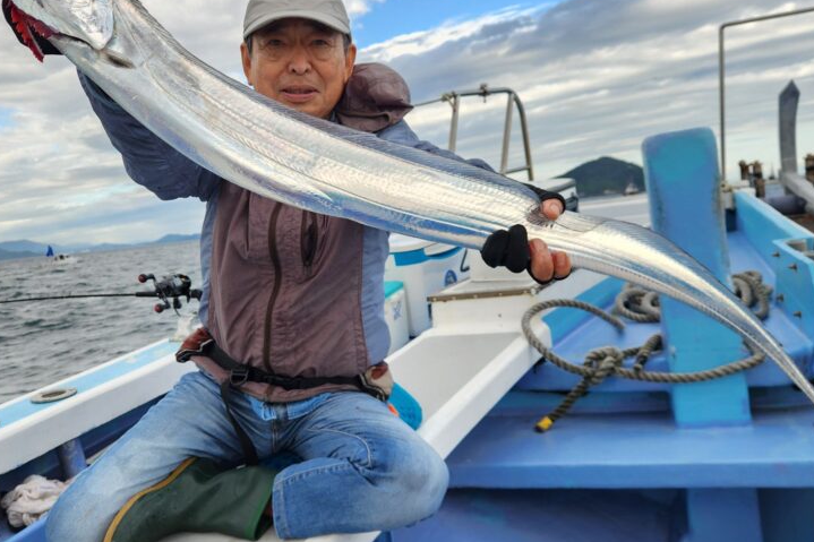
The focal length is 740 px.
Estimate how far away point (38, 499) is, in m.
1.135
